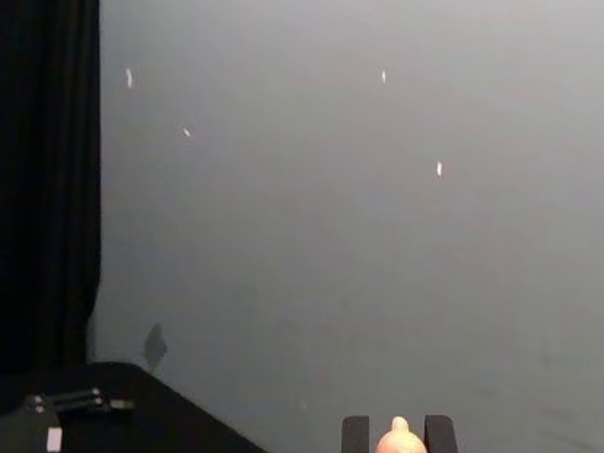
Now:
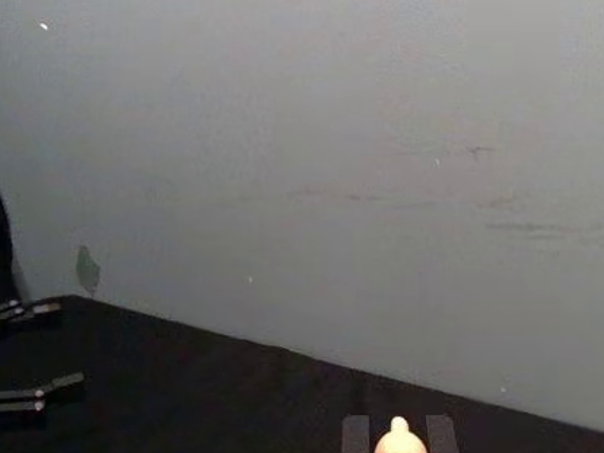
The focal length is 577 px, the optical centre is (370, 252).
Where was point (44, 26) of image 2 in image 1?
[187, 133]
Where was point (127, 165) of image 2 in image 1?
[220, 267]
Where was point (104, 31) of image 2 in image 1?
[234, 151]
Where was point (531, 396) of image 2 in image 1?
out of view
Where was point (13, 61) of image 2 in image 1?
[149, 152]
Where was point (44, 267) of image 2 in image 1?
[116, 331]
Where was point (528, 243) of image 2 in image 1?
out of view
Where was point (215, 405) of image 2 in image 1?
out of view
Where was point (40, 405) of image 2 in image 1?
out of view
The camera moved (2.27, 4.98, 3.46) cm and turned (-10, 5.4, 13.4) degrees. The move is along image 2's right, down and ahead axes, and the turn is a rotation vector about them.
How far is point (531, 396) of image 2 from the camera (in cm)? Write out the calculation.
Match in image 1: out of view, so can't triangulate
Depth by eye: about 47.8 cm
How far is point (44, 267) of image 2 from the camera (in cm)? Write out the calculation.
Match in image 1: (116, 331)
Lens distortion: small
Without the rotation = (116, 331) rotated by (10, -5.4, -13.4) degrees = (68, 297)
Parallax in y = 297 - 267 = 30 px
Pixels from centre = 297 - 252 = 45 px
Depth = (focal length * move down - pixels from centre * move ahead) / parallax = (577 * 4.98 - 45 * 3.46) / 30 = (2873.46 - 155.7) / 30 = 2717.76 / 30 = 90.6 cm
